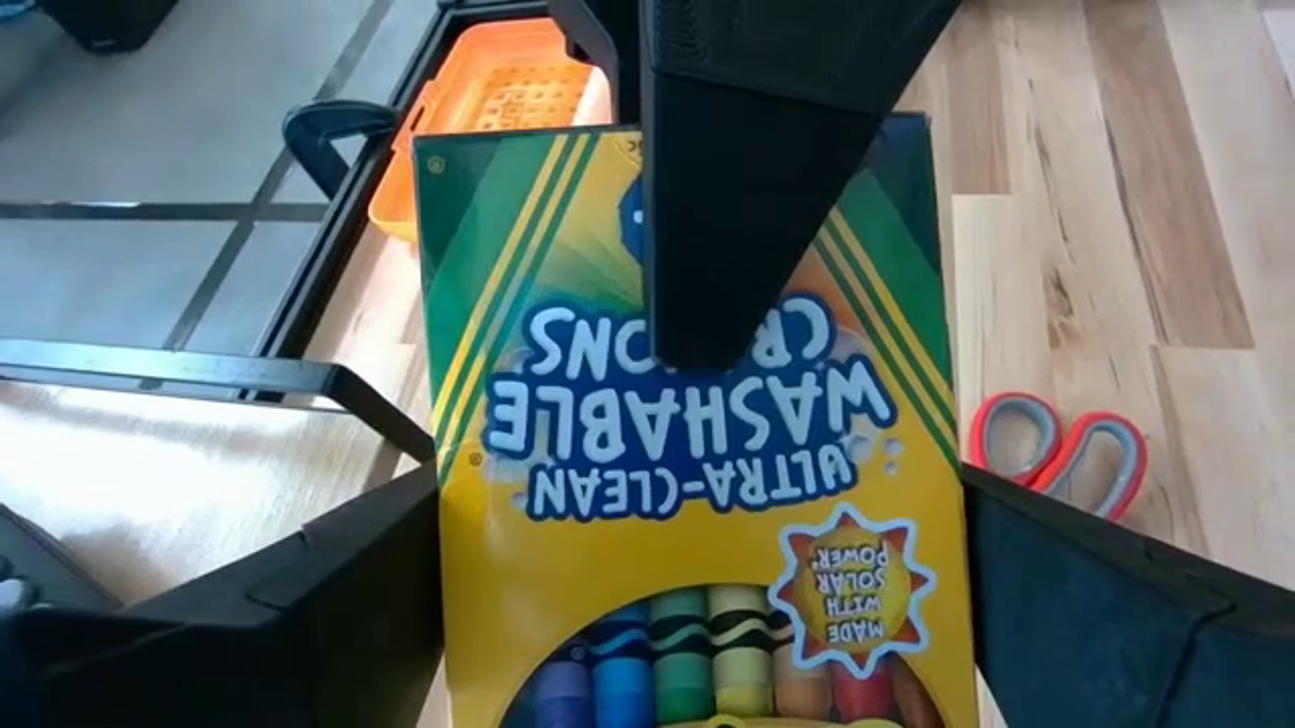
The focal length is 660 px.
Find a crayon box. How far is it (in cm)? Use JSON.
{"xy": [703, 557], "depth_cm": 8.5}
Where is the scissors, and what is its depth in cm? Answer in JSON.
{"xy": [1045, 472], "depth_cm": 29.7}
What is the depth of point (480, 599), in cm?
8.4
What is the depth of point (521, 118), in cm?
51.1
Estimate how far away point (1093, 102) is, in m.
0.41
